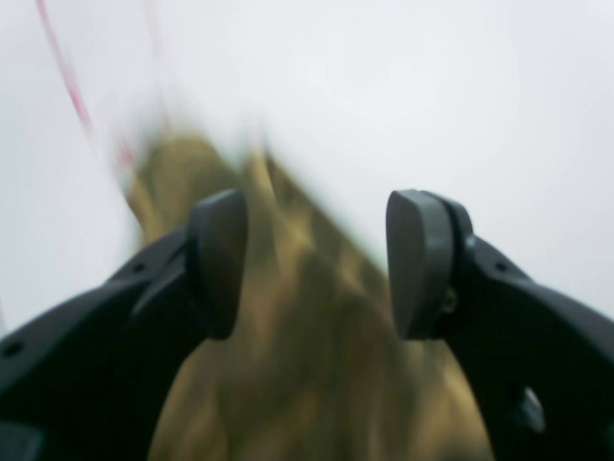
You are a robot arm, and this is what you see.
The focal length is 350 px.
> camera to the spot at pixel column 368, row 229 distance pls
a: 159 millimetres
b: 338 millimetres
a
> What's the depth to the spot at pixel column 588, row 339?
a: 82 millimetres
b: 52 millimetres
b
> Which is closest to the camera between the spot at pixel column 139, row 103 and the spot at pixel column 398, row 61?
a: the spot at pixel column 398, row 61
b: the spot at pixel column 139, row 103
a
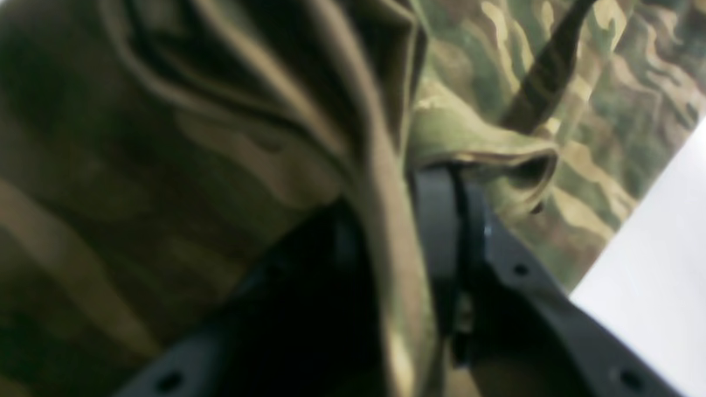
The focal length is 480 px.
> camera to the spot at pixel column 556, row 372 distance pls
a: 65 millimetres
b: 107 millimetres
a
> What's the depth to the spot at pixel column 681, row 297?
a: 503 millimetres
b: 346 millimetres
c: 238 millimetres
c
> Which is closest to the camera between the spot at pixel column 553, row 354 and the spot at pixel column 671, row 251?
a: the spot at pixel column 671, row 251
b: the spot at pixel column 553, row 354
b
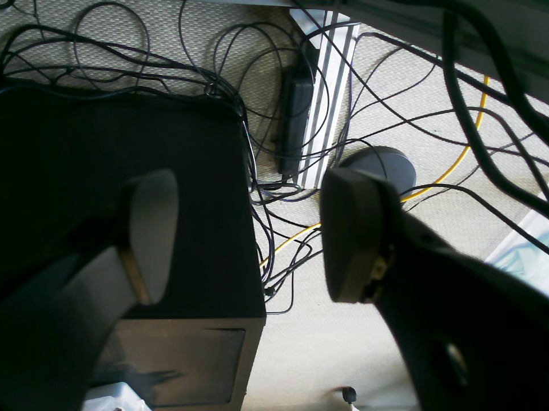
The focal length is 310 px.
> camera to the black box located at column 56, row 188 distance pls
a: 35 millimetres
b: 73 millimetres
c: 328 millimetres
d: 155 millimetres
c
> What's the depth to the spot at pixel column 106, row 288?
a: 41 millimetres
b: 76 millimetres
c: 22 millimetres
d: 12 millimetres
b
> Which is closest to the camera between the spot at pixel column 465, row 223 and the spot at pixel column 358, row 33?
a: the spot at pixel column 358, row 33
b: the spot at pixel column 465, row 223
a
